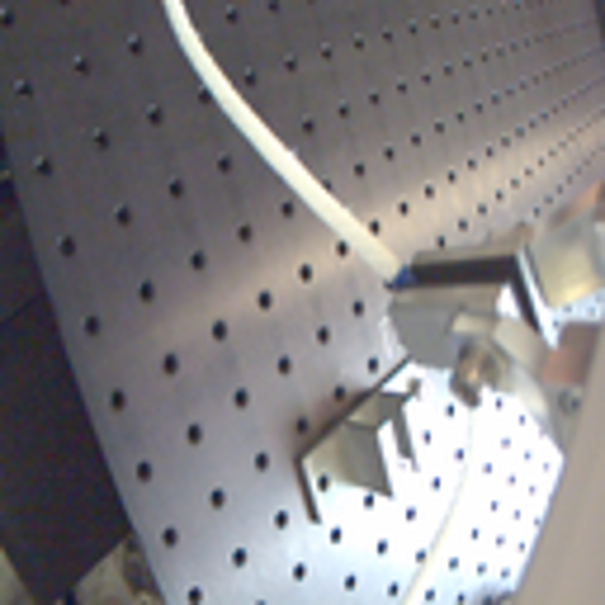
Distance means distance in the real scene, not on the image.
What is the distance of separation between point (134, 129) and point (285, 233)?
0.078 metres

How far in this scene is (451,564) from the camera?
0.304 m

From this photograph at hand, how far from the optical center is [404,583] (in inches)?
10.69

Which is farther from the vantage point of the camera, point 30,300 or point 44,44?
point 30,300

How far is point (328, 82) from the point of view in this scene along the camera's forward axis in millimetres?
243

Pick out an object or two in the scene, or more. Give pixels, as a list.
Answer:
- cable (285, 167)

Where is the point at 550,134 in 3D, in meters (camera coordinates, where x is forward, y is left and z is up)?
(0.377, -0.206, 0.109)

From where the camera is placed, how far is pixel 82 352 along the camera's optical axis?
176 millimetres

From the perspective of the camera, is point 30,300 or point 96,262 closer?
point 96,262

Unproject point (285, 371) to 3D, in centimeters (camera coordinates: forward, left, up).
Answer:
(23.1, 1.0, -2.3)

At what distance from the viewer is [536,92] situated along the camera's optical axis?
1.200 ft

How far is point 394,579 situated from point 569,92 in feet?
1.173

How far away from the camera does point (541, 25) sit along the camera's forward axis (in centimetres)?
37.9

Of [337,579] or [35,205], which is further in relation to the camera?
[337,579]

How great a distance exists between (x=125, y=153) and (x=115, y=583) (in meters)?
0.639

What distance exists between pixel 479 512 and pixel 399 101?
0.683 feet

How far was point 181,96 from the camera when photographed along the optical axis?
0.199 metres

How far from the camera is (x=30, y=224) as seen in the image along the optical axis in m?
0.164
